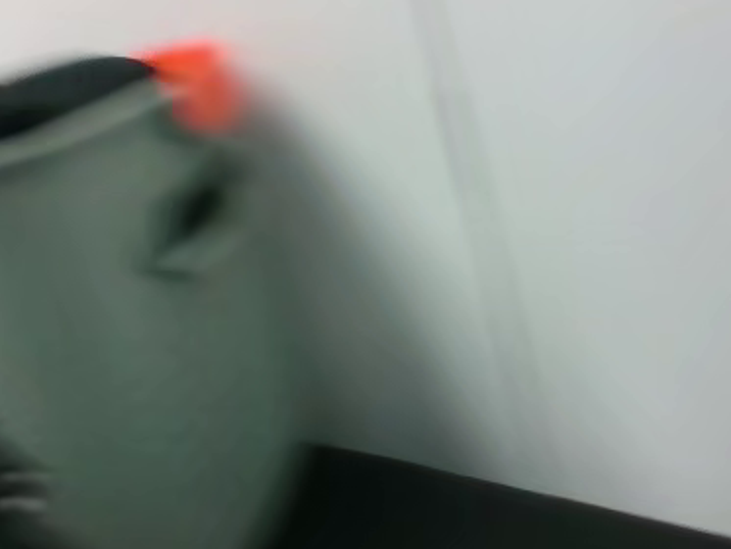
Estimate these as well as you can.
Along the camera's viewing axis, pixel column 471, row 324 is 601 mm out.
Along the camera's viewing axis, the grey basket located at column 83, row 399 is 452 mm out.
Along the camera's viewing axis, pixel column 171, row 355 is 488 mm out.
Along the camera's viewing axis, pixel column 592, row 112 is 509 mm out.
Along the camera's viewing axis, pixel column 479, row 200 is 564 mm out.
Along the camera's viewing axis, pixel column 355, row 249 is 625 mm out.
